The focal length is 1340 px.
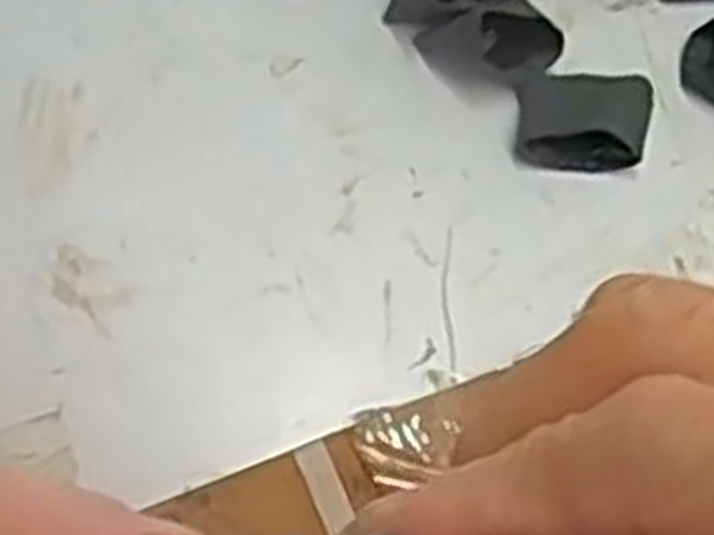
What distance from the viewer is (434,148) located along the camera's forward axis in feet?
1.457

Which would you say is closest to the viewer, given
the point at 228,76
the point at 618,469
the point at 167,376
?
the point at 618,469

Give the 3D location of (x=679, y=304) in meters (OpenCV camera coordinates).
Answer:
(0.035, 0.004, 0.148)

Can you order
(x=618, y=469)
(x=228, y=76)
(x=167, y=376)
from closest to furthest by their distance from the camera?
(x=618, y=469) < (x=167, y=376) < (x=228, y=76)

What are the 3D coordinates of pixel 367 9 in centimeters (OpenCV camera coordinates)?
(0.4, -9.0, 46.6)

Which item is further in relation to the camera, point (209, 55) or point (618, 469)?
point (209, 55)

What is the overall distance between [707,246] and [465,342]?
0.086m

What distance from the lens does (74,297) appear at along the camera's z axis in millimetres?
417

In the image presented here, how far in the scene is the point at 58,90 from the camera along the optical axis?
450 mm

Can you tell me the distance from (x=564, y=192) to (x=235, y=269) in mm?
109

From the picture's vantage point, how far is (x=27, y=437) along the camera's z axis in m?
0.396

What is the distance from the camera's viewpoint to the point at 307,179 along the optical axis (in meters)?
0.438

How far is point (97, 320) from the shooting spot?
16.32 inches

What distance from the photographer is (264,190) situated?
0.436m

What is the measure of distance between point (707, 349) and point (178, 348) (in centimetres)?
28.3

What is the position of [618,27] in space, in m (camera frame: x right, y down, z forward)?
(0.090, -0.083, 0.465)

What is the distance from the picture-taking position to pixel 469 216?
433mm

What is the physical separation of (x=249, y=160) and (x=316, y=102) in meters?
0.031

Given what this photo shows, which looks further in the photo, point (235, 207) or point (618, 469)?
point (235, 207)

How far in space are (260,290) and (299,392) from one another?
0.037m

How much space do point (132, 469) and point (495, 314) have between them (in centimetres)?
12.1

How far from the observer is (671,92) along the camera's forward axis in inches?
17.97
